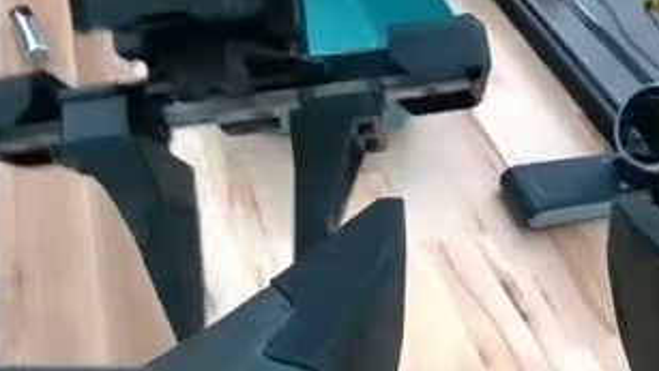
1. How much distance separates the camera from the spot at 417,78 (mm)? Leave out the unit.
223
2. How far does the spot at 608,164 lie from the point of view of this shot (mm)? Leave out the unit.
459
3. Give an estimate of the distance between the spot at 421,329 and the spot at 608,164. Report lengths in mm. Leave out the unit.
185
4. please estimate depth for the spot at 421,329
Report lengths in mm. Leave out the unit.
382
